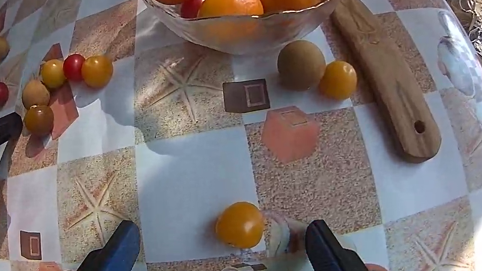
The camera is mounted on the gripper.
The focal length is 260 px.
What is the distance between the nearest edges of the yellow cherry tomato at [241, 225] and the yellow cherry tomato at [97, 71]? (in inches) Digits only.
4.5
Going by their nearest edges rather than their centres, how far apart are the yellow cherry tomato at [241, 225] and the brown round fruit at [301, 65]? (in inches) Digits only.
2.4
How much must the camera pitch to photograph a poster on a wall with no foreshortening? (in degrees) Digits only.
71
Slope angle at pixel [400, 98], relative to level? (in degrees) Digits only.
2
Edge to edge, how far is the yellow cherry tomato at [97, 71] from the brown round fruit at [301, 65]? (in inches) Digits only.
4.2
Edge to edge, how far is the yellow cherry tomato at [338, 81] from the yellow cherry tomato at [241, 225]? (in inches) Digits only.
2.7
